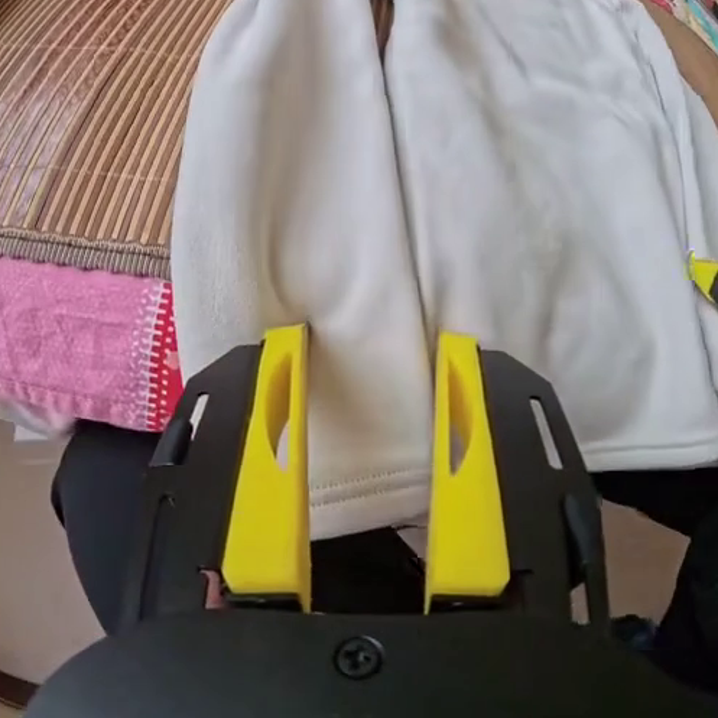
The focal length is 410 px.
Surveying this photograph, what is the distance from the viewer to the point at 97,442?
0.299 m

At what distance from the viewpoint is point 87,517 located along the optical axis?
0.938 ft

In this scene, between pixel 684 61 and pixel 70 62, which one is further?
pixel 684 61

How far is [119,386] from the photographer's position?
0.270m

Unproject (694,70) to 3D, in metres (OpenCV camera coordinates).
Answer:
(0.856, -0.735, 0.659)

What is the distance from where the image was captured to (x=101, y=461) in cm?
29.4

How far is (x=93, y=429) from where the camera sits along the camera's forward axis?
0.989 ft

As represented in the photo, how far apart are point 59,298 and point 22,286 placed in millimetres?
37

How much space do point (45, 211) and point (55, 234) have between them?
26 mm

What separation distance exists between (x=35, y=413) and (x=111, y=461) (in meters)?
0.085

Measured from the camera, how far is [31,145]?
0.259 meters

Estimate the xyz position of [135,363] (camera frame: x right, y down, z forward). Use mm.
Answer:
(-160, 4, 269)

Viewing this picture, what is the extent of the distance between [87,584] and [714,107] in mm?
1374

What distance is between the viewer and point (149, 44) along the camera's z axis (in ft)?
0.990

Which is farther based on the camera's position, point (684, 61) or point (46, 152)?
point (684, 61)

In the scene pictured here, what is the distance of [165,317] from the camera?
0.891ft

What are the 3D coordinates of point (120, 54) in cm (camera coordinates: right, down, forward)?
(-23.9, -29.4, 29.3)

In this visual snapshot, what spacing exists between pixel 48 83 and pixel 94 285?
23.5cm

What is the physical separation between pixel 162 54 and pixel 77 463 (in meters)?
0.384

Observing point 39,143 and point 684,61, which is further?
point 684,61

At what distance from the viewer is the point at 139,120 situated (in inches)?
11.39
